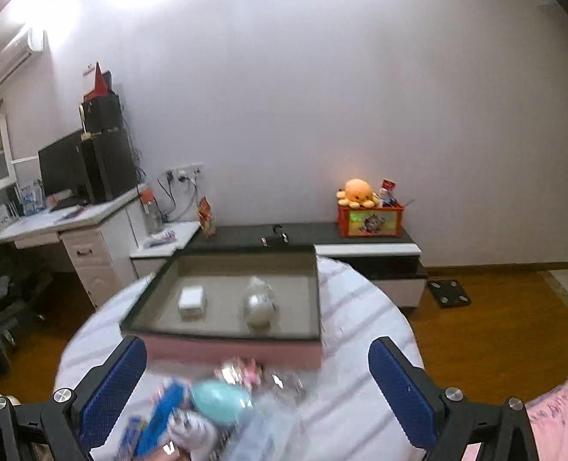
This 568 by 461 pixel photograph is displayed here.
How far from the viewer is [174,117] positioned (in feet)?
4.312

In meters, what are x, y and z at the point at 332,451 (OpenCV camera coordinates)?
(0.056, 0.216, 0.195)

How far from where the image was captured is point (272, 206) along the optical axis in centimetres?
150.9

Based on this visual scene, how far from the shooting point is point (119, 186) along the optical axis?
1.225 m

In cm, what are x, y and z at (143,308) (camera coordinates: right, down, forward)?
(-22.2, 12.1, 36.8)

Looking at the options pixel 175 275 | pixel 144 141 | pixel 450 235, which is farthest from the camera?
pixel 450 235

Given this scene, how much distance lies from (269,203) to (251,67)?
0.775 m

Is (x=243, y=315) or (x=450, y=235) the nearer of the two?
(x=243, y=315)

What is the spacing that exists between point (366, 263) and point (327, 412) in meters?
1.026

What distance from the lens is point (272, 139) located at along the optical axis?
53.83 inches

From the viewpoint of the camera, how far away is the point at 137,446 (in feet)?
0.582

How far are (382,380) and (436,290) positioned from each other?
67.12 inches

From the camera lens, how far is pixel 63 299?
5.083 feet

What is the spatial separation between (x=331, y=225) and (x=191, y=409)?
4.305 feet

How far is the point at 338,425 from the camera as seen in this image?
223mm

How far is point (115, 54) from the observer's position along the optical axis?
1.128m

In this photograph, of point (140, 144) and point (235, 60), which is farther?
point (140, 144)

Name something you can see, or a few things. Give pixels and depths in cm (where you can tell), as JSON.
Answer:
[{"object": "white charger", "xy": [192, 302], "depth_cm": 39.6}, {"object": "pink-sided box", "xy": [235, 350], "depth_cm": 29.6}, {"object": "clear pack", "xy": [261, 447]}, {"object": "white-and-silver toy", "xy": [259, 305], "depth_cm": 35.6}]
